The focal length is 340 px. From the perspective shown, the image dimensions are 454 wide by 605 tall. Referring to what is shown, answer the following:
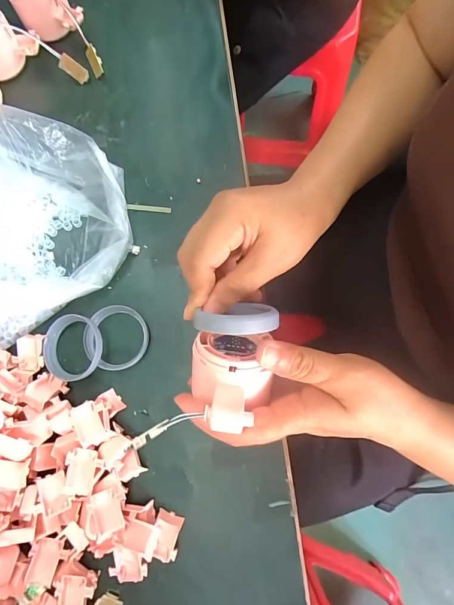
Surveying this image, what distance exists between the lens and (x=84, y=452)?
0.881 feet

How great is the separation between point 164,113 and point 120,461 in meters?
0.342

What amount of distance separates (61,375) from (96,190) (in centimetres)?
18.3

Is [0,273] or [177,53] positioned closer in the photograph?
[0,273]

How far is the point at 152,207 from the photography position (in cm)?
34.2

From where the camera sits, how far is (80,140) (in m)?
0.322

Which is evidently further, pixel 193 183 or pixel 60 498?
pixel 193 183

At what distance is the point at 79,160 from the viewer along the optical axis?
33.3cm

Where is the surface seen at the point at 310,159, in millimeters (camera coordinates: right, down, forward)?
(69, -119, 291)

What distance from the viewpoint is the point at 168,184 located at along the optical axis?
1.136ft

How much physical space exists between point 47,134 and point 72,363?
0.705 ft

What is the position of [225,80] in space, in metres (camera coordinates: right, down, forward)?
(-0.003, -0.245, 0.378)

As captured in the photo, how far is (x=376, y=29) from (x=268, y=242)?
4.597ft

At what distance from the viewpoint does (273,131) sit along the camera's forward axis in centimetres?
123.1

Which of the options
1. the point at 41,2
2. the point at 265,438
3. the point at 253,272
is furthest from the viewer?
the point at 41,2

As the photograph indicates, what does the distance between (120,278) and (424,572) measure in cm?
115.8

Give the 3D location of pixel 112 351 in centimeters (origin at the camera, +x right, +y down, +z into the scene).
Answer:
(-10.8, 4.5, 31.0)

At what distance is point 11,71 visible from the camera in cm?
37.3

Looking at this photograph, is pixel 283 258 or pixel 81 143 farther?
pixel 81 143

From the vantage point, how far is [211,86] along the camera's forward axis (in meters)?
0.375

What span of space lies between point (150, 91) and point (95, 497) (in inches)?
15.80

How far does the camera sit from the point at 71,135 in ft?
1.040

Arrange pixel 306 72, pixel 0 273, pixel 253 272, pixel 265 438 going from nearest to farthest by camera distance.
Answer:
pixel 265 438 → pixel 253 272 → pixel 0 273 → pixel 306 72
